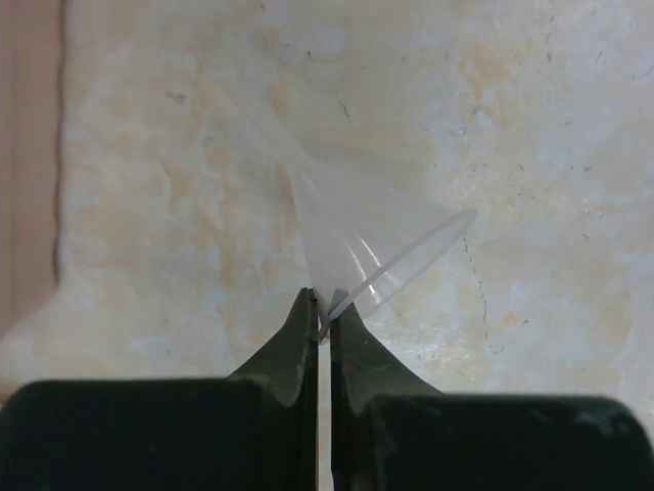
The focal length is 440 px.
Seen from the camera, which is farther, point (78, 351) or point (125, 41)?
point (78, 351)

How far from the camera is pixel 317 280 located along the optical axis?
0.222 meters

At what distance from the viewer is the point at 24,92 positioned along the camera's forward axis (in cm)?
19.8

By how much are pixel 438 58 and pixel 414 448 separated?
0.191m

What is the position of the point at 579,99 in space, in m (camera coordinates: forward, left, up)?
(0.187, -0.108, 0.062)

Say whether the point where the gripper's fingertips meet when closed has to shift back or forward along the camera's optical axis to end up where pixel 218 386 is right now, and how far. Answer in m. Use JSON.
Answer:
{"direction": "back", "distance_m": 0.115}

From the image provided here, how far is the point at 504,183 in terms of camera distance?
0.657ft

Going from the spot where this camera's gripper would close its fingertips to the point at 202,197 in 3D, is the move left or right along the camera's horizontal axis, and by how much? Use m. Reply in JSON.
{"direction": "left", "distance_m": 0.063}

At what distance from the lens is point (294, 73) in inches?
7.94

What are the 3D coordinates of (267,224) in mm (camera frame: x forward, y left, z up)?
(221, 30, 10)

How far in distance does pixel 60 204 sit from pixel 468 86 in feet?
0.703

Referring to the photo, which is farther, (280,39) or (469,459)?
(280,39)

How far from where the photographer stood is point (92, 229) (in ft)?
0.773

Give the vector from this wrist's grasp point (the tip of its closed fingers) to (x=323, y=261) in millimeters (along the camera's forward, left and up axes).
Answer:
(70, 2, 11)

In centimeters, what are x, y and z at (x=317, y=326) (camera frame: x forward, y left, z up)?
(11.1, 0.2, -2.0)

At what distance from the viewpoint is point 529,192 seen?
0.654ft

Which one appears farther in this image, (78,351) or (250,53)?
(78,351)

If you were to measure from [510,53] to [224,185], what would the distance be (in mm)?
143

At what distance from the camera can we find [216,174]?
0.717 feet

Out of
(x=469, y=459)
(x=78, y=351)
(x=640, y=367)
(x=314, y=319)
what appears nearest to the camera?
(x=469, y=459)

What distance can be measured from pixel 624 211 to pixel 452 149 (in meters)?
0.081

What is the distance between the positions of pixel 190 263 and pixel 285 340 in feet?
0.485

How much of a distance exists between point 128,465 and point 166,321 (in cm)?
22.7

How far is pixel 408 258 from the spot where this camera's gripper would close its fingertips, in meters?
0.077

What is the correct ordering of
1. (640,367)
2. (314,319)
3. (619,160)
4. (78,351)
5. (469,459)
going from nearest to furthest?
(469,459)
(314,319)
(619,160)
(640,367)
(78,351)

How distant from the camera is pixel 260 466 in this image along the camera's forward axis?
0.033 meters

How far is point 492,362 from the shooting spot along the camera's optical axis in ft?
0.727
